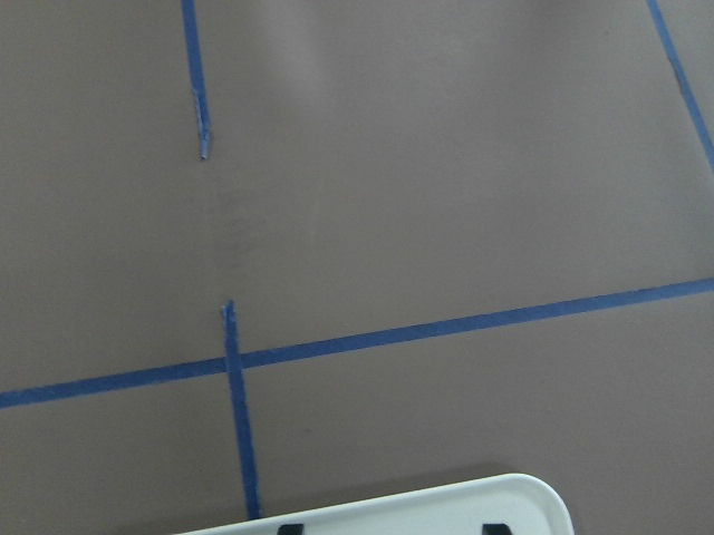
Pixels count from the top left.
Tell me how far into the scene pixel (327, 386) sits, measured from the camera.
=> I'd estimate 34.4 cm.
Please tell me whether pixel (617, 456) or pixel (596, 48) is farther from the camera.
=> Pixel (596, 48) is the more distant one.
Okay, pixel (354, 389) versus pixel (602, 125): which one's closer to the camera?
=> It looks like pixel (354, 389) is nearer.
Estimate the real-world distance between pixel (596, 48) and pixel (541, 77).
=> ~6.0 cm
Depth of pixel (541, 77) from the viewer?
=> Approximately 42.3 cm.
Give the depth of pixel (471, 249) relative to the camera.
=> About 37.8 cm.
